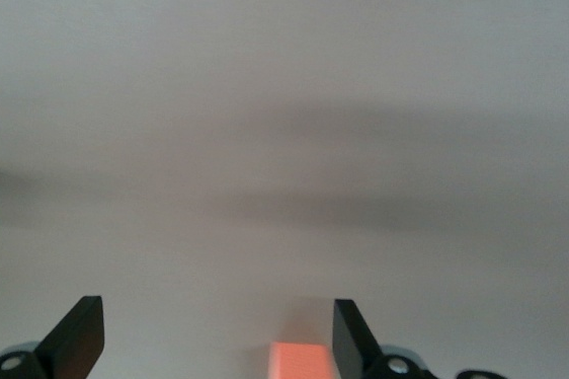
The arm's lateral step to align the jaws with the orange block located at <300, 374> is 3 in to the right.
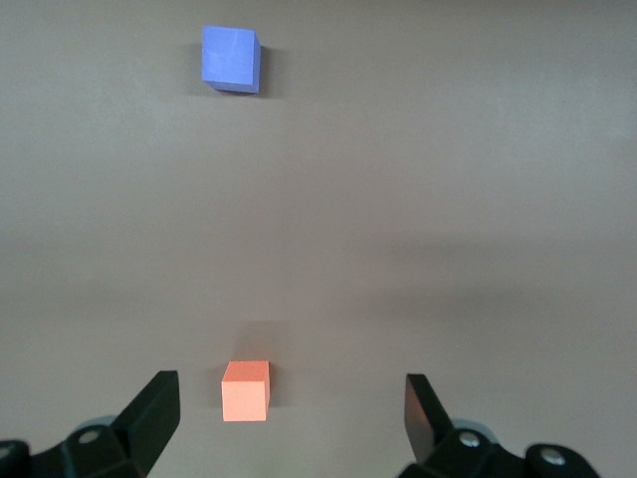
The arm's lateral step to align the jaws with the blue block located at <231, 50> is 4 in to the left.
